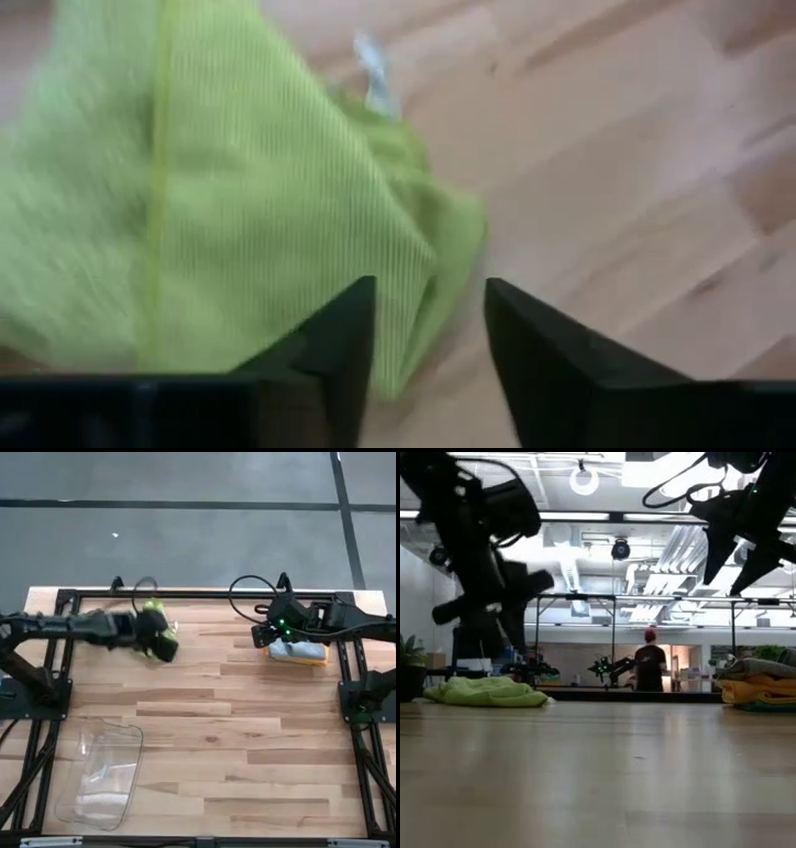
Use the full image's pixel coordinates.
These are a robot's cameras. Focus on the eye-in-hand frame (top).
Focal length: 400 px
I'm the arm. In my wrist camera, how far is the crumpled lime green towel at (186, 186) above or below where I'm pointing in cm? Leave out the unit. Positive means down. -> -2.0
How far must I translate sideways so my jaws align with the crumpled lime green towel at (186, 186) in cm? Leave out the unit. Positive means right. -> -8.8
In gripper-forward terms, how far away is the crumpled lime green towel at (186, 186) from the tips in cm? Leave out the unit. -> 4.5
